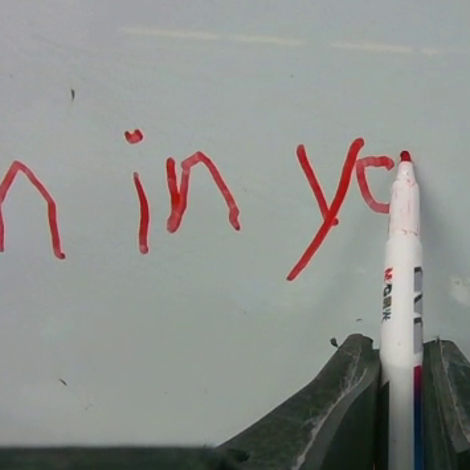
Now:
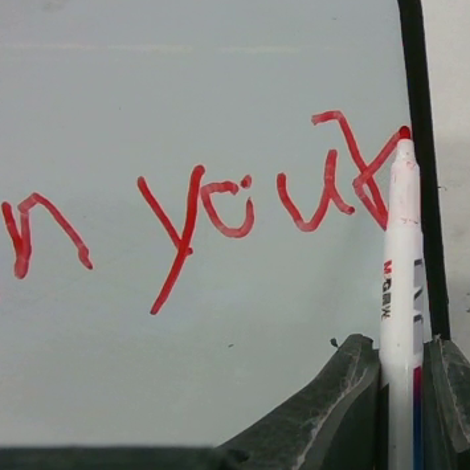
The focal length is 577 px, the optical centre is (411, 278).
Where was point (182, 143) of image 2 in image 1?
[350, 114]
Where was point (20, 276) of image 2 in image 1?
[171, 230]
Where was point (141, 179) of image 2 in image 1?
[301, 147]
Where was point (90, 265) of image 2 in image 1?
[238, 226]
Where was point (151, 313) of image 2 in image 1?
[287, 279]
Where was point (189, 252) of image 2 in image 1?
[335, 223]
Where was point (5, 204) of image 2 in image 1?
[170, 160]
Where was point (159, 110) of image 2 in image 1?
[332, 74]
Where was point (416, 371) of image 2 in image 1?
on the gripper
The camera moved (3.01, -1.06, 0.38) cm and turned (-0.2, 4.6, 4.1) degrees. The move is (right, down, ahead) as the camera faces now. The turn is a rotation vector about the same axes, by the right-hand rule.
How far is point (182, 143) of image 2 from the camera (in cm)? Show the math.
In image 1: (350, 114)
Lens distortion: small
With the camera's turn undone = (350, 114) rotated by (0.2, -4.6, -4.1) degrees = (291, 116)
Shift in x = 291 - 182 = 109 px
Pixels from centre = 291 - 411 = -120 px
Depth = (focal length × move right - pixels from centre × move ahead) / shift = (577 × 3.01 - (-120) × 0.38) / 109 = (1736.77 - (-45.6)) / 109 = 1782.37 / 109 = 16.4 cm
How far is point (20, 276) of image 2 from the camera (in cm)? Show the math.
In image 1: (171, 230)
Lens distortion: too large to triangulate
Estimated depth ≈ 18.5 cm
